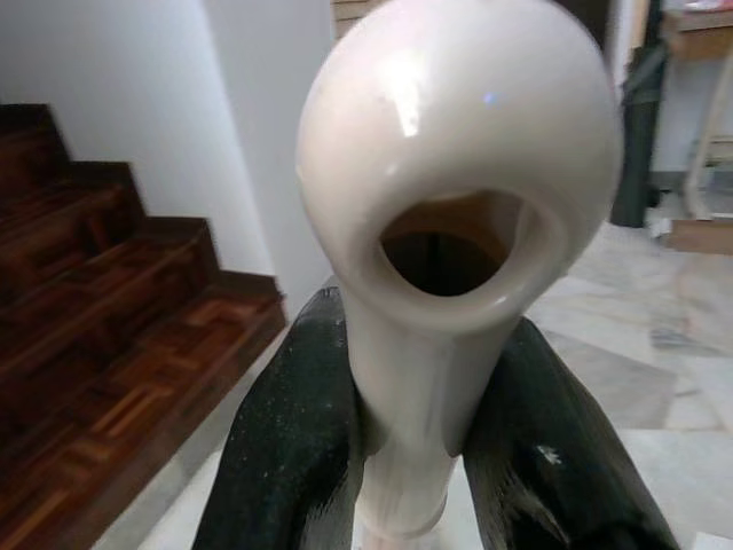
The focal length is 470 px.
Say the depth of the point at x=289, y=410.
60 millimeters.
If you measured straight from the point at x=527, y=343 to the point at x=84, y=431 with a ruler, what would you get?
1012 millimeters.
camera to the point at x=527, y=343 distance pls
71 millimeters.
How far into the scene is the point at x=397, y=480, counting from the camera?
84 millimeters.
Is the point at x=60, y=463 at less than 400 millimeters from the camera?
No.
